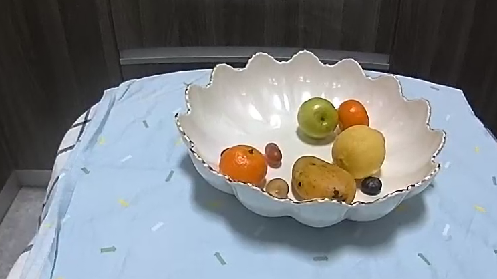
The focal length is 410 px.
### Would a 1 in slot accommodate the green apple widthwise?
(A) Yes
(B) No
(B) No

### Please determine how far apart the green apple near [315, 117] and the scalloped white bowl near [248, 104] are.
(A) 2 in
(B) 1 in
(C) 4 in
(C) 4 in

### what depth is the scalloped white bowl at
(A) 10 in
(B) 40 in
(C) 20 in
(D) 80 in
(C) 20 in

